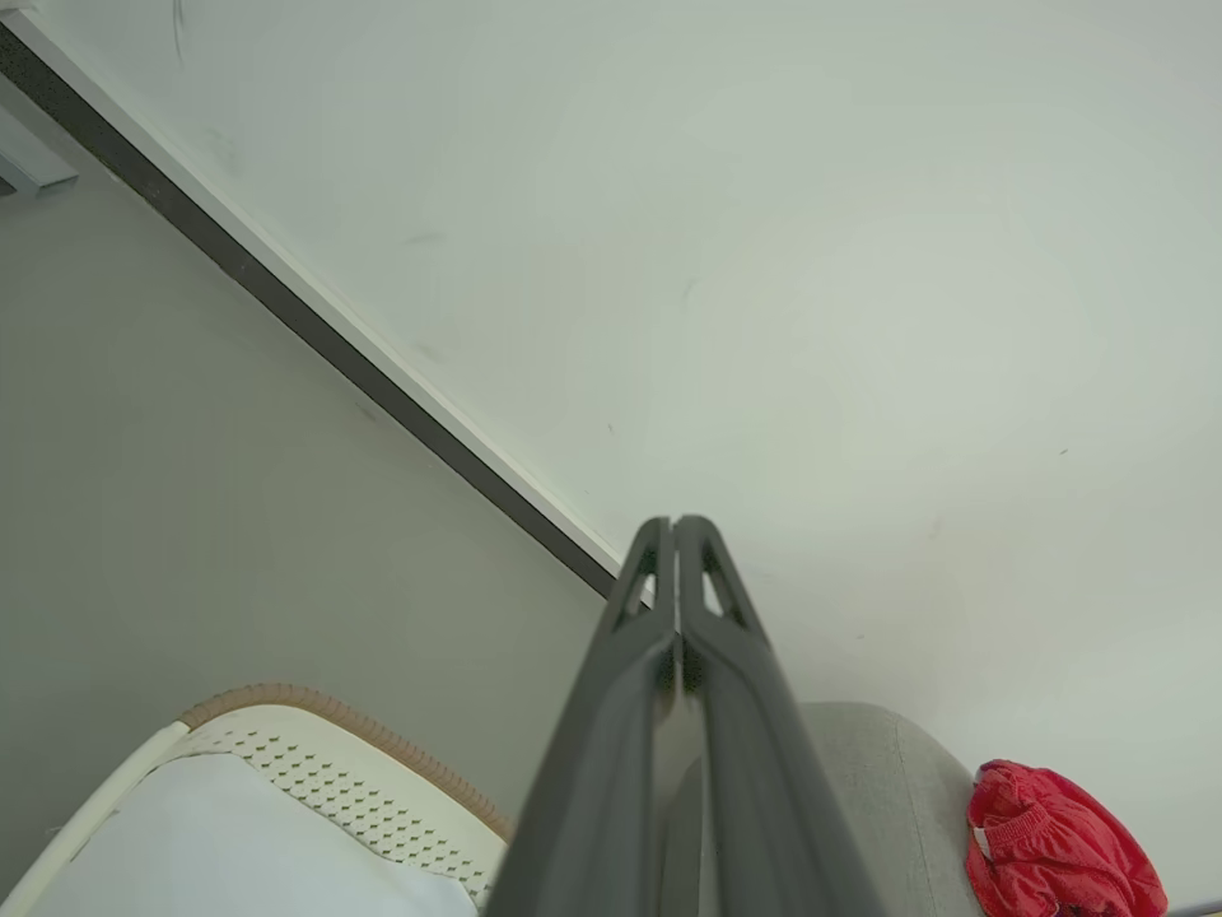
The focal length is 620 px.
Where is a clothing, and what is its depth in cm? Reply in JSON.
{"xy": [1053, 855], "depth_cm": 50.8}
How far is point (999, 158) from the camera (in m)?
0.536
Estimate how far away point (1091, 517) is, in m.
0.748
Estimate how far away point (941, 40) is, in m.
0.491
